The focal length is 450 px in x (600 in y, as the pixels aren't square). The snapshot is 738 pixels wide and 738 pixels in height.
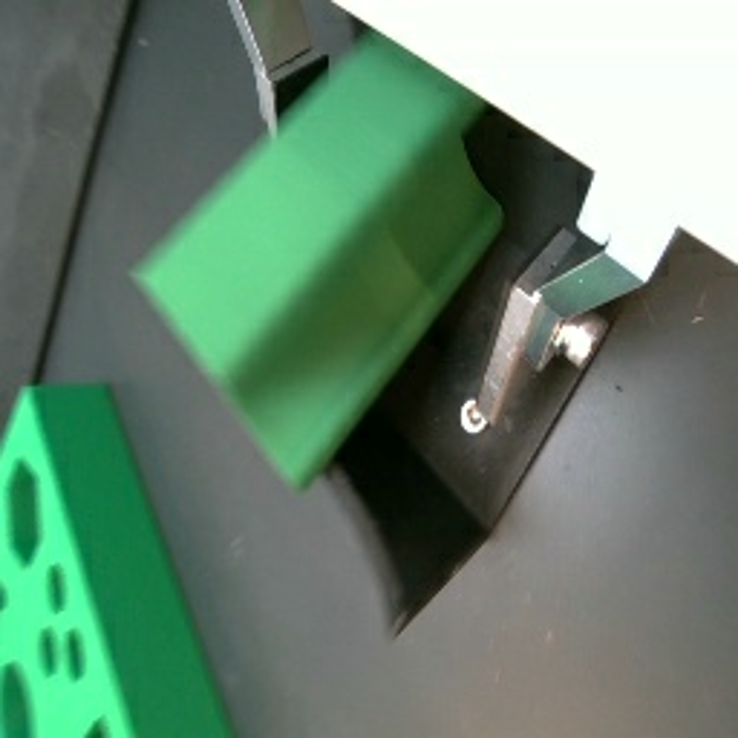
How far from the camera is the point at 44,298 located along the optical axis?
0.350 metres

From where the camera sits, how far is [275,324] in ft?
0.316

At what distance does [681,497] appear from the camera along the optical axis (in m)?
0.142

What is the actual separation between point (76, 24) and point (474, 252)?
0.301 m

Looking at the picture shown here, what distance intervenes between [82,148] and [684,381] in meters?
0.370

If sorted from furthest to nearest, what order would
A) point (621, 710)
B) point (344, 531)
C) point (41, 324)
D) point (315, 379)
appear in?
1. point (41, 324)
2. point (344, 531)
3. point (621, 710)
4. point (315, 379)

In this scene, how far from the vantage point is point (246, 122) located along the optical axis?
9.73 inches

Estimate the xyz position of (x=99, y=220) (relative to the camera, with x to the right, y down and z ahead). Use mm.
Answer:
(-191, -83, 328)

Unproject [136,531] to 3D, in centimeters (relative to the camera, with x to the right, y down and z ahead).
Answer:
(-13.9, 7.5, 27.9)

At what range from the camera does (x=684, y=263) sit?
0.142 m

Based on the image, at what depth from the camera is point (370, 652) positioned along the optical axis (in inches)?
8.04

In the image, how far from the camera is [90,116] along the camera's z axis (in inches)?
12.32

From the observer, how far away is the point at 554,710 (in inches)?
6.39

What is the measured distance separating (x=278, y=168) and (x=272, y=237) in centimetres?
1.7

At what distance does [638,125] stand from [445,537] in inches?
4.28

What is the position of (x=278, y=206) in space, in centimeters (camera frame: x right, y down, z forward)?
(-1.9, -2.9, 10.5)

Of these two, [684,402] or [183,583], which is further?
[183,583]

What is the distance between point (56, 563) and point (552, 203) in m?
0.298

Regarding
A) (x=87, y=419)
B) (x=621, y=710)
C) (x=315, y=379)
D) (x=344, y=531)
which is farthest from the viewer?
(x=87, y=419)

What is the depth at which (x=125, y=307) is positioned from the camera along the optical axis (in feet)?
1.019

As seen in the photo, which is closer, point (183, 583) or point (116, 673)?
point (116, 673)

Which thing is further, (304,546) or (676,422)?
(304,546)

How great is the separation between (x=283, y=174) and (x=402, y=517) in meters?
0.084
